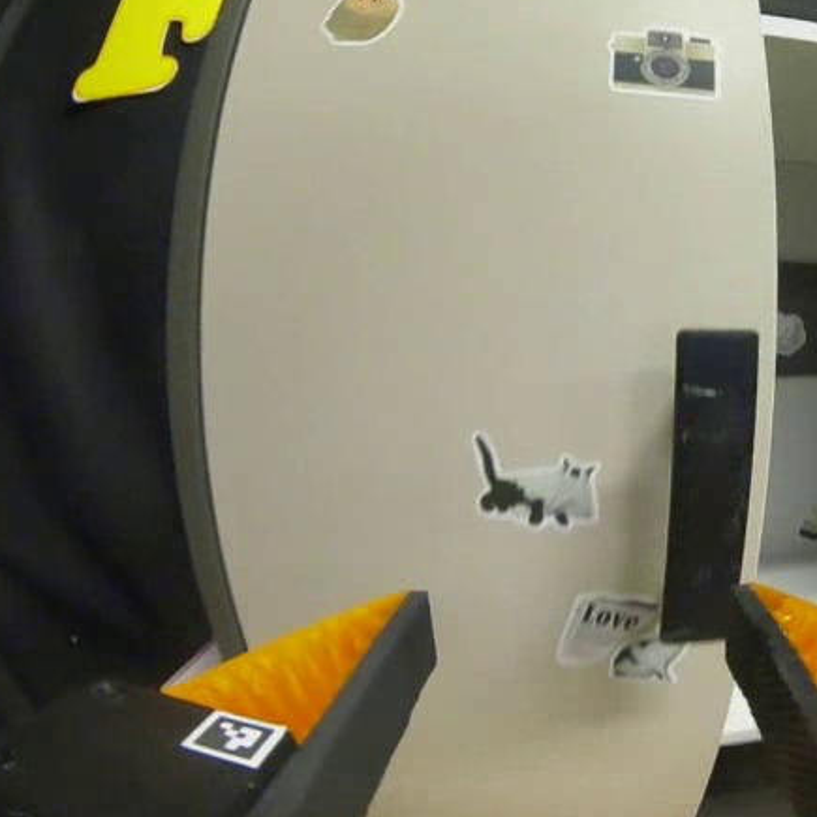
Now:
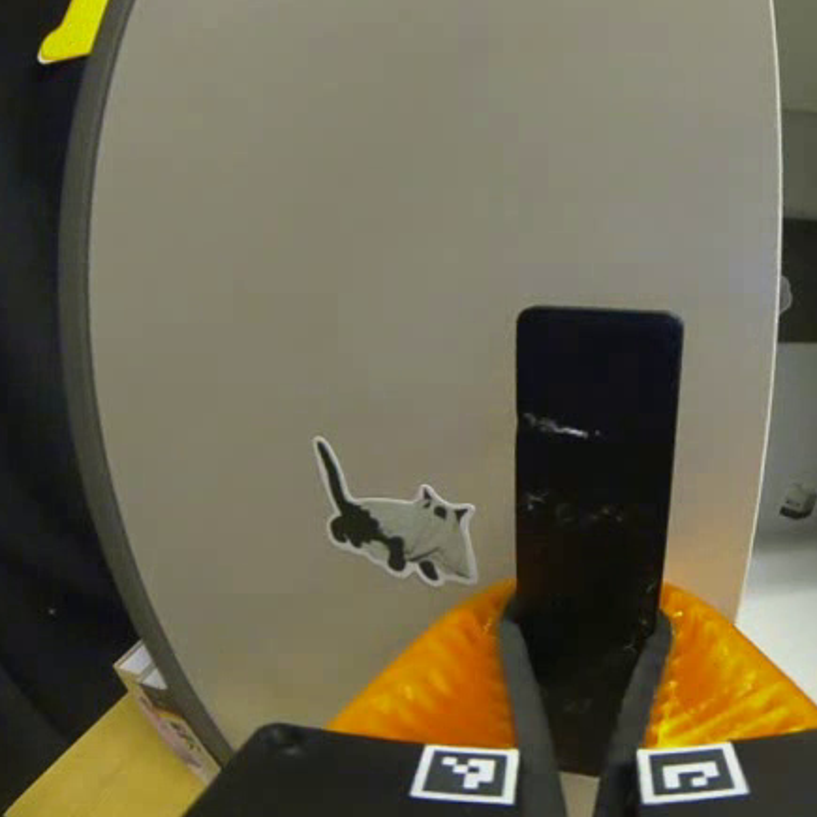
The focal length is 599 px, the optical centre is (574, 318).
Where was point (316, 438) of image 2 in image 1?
[492, 424]
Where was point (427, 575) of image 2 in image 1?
[559, 524]
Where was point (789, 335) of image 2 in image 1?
[801, 371]
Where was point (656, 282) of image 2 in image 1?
[714, 318]
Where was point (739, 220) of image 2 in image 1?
[763, 280]
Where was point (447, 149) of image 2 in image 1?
[585, 235]
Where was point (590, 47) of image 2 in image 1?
[671, 170]
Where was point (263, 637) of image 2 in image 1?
[423, 585]
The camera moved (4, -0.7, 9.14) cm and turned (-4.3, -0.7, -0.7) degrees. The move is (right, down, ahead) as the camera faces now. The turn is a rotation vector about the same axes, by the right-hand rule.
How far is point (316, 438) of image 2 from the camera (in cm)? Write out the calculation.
In image 1: (492, 424)
Lens distortion: too large to triangulate
Depth by eye: about 15.2 cm
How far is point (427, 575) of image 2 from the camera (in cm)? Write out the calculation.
In image 1: (559, 524)
Lens distortion: too large to triangulate
Depth by eye: about 15.6 cm
